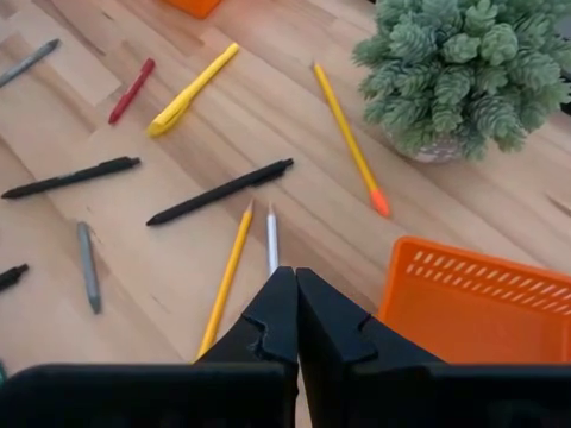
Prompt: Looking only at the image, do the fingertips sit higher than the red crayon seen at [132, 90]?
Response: No

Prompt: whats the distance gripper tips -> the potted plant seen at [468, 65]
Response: Around 210 mm

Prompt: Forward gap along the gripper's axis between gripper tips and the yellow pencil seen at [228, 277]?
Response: Around 191 mm

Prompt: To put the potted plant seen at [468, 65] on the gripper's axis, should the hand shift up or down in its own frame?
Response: Up

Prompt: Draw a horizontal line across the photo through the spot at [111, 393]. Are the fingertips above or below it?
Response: Above

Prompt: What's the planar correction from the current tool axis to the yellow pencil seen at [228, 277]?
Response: Left 38 mm and down 107 mm

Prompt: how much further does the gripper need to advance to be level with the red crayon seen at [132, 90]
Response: Around 337 mm

